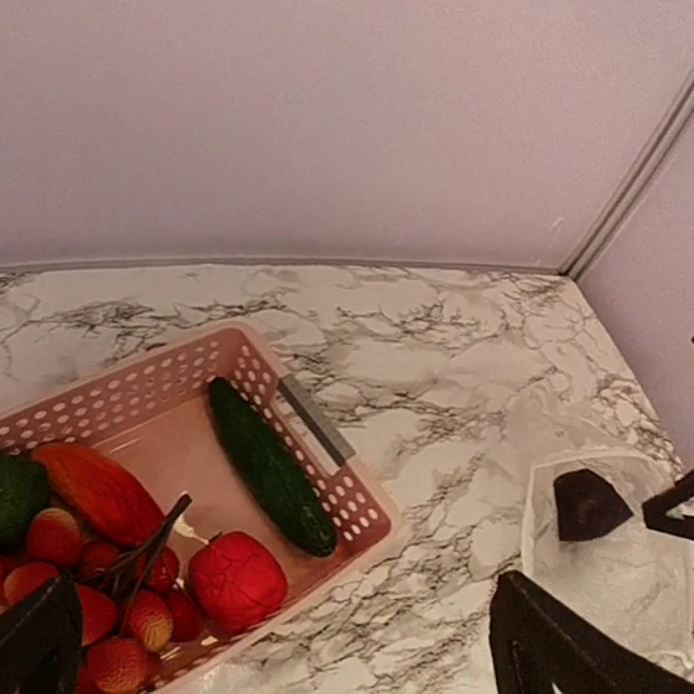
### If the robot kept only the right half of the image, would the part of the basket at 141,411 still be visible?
no

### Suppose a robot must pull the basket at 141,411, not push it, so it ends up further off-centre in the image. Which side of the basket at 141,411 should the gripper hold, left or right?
left

